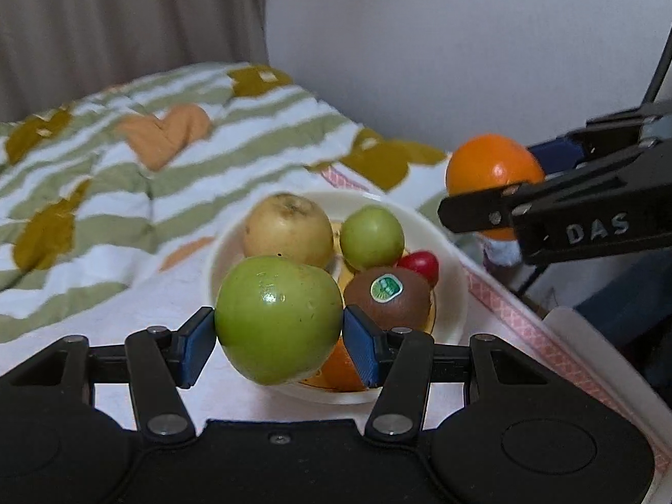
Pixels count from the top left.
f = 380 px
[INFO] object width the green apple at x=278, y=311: 4.7 centimetres
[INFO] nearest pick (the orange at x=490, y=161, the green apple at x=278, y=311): The green apple
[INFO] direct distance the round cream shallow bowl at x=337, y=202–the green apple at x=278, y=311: 22.9 centimetres
